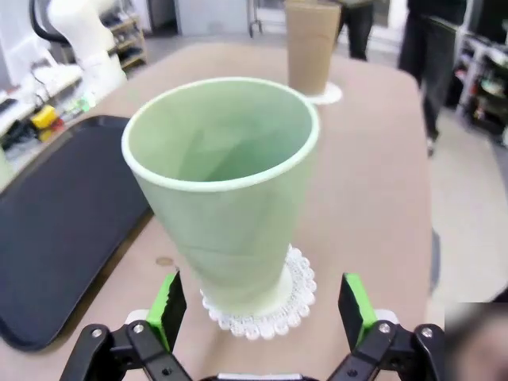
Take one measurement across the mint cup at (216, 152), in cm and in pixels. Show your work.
Actual size ≈ 10.4 cm
Edges: (186, 260), (238, 77)
Size in pixels = √((238 - 186)² + (260 - 77)²) = 190 px
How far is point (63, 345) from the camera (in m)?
0.194
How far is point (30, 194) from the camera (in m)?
0.322
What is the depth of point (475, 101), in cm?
187.4
